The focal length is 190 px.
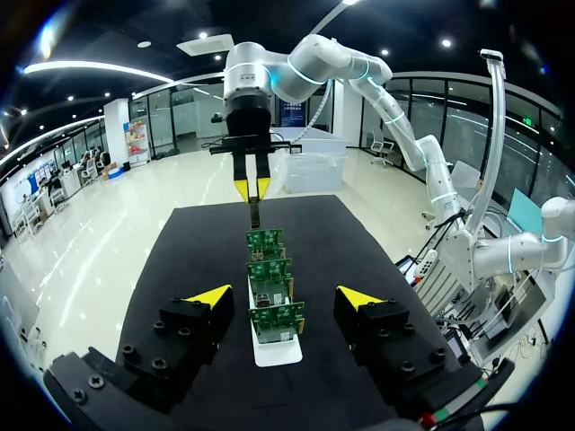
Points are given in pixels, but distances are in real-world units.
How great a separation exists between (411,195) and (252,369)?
11.454ft

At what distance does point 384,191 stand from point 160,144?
235.47 inches

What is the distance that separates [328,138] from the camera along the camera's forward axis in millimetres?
2304

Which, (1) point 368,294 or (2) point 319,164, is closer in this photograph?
(1) point 368,294

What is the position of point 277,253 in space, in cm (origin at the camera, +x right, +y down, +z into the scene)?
(-2.3, 6.4, 34.2)

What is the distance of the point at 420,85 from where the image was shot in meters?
2.593

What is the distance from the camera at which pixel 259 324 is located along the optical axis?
0.701ft

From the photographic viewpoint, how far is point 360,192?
2768 mm

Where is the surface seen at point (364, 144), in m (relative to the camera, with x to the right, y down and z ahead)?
(2.238, -2.240, 5.056)

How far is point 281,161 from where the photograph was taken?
2.414 meters

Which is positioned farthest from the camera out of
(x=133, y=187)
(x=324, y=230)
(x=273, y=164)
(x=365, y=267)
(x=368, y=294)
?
(x=133, y=187)

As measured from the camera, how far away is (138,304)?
303 millimetres

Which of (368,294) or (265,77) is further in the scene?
(368,294)

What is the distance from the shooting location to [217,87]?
4125 mm

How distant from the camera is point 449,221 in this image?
0.505 meters

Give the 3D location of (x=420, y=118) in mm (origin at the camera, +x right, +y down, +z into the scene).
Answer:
(2839, -2179, 2926)

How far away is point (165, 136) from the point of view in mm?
4361

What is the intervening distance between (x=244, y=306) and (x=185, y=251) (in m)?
0.256

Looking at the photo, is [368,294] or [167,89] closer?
[368,294]

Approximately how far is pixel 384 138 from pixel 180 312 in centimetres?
544.1

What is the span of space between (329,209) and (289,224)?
0.587 feet

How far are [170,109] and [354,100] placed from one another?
17.370 ft

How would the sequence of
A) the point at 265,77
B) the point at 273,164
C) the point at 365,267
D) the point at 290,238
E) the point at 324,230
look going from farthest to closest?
the point at 273,164 → the point at 324,230 → the point at 290,238 → the point at 365,267 → the point at 265,77
